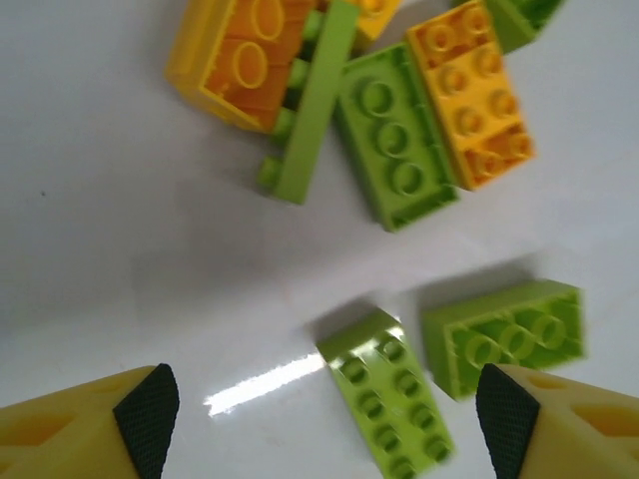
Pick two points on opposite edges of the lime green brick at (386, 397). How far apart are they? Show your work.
Actual span ≈ 3.1 cm
Edges: (352, 415), (424, 378)
Span in the image = √((424 - 352)² + (415 - 378)²) = 81 px
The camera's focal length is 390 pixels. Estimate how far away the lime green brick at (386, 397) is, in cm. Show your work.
Distance from the camera = focal length × actual span / span in the image = 390 × 3.1 / 81 = 14.9 cm
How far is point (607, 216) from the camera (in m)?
0.19
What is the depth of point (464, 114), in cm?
14.1
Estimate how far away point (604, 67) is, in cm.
17.9
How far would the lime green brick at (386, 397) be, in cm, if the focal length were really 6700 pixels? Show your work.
Distance from the camera = focal length × actual span / span in the image = 6700 × 3.1 / 81 = 256.4 cm
